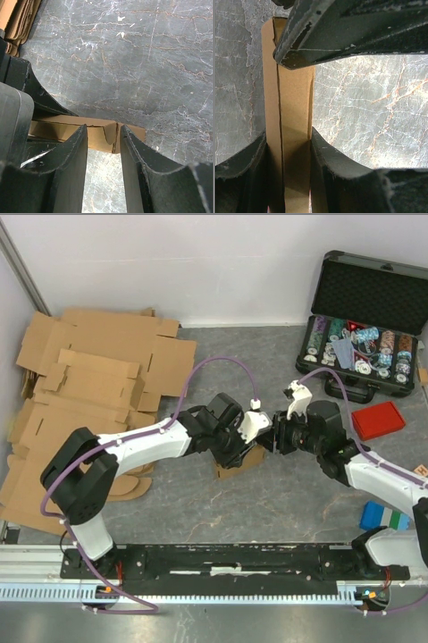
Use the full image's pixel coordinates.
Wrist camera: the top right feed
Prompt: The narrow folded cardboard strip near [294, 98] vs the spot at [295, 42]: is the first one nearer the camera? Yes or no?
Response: No.

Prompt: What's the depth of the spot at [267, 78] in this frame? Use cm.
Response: ~9.8 centimeters.

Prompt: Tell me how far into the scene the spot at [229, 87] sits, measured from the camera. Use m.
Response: ~0.168 meters.

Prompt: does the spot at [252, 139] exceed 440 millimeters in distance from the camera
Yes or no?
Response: No.

